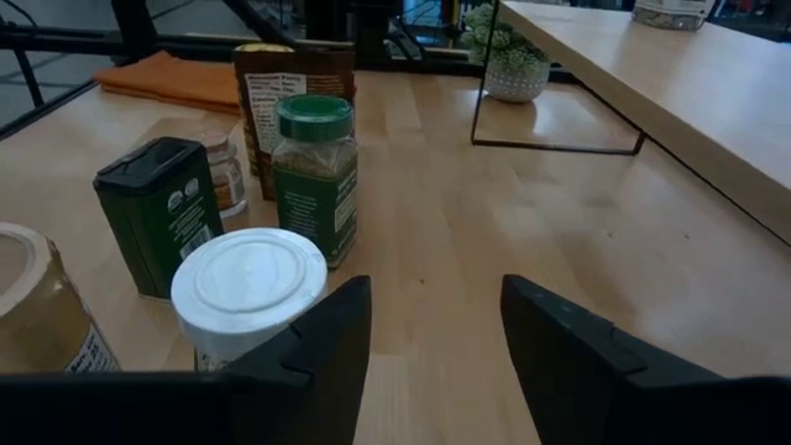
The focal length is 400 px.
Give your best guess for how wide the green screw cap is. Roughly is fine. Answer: Approximately 4 cm
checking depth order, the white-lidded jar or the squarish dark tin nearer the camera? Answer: The white-lidded jar
